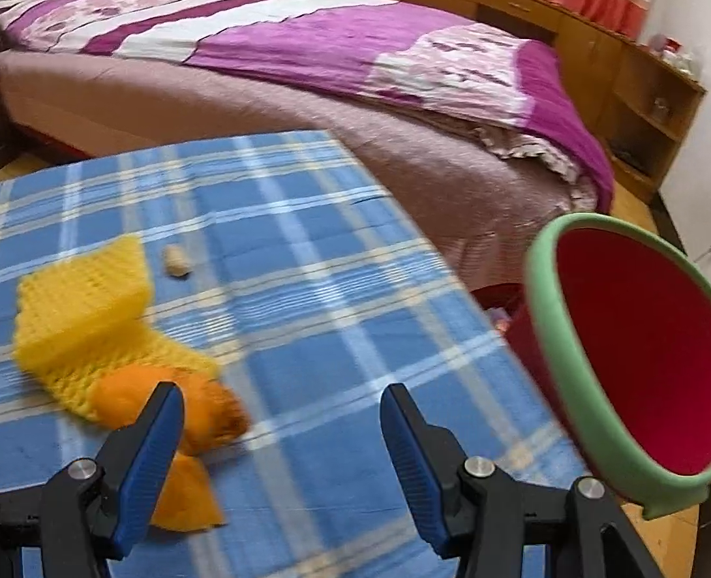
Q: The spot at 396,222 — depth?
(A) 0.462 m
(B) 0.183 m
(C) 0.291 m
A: C
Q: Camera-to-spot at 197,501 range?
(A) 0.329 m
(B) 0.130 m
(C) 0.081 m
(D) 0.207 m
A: B
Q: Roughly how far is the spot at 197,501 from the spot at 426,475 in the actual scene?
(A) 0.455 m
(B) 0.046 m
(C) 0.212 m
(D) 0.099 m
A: D
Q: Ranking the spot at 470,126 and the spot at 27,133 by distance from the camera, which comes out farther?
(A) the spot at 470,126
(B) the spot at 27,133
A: B
